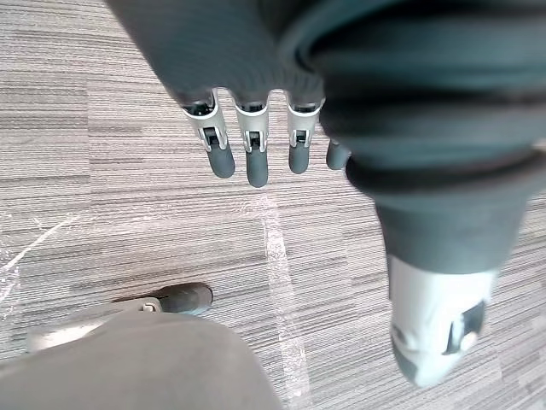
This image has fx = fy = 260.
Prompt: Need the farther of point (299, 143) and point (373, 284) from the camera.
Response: Point (373, 284).

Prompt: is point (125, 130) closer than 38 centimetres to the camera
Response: No.

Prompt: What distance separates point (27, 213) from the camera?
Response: 44.9 centimetres.

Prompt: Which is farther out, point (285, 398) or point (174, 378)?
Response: Point (285, 398).

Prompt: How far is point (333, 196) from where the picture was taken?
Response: 63.8 centimetres.

